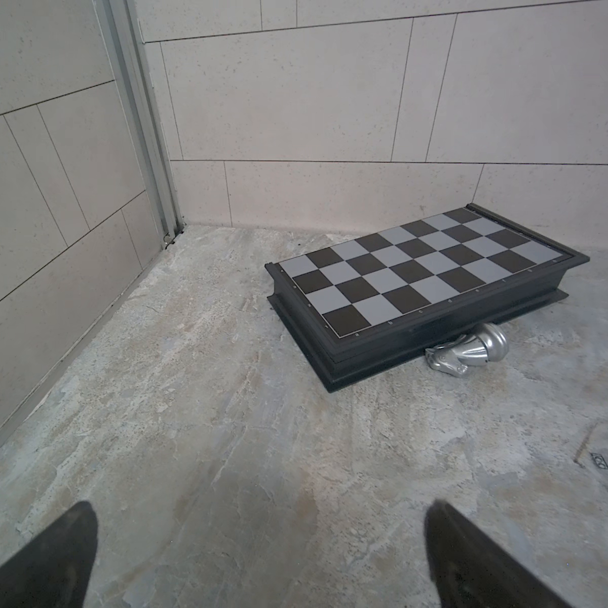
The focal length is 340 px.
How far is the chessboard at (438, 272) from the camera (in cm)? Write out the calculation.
Real span ≈ 24.9 cm
Opposite edges: (290, 331), (536, 234)
Apparent span = sqrt((536 - 290)^2 + (331 - 234)^2) = 264 px
Distance = focal length * real span / apparent span = 340 * 24.9 / 264 = 32.1 cm
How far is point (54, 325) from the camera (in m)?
0.367
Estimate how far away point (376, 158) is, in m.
0.401
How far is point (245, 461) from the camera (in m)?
0.226
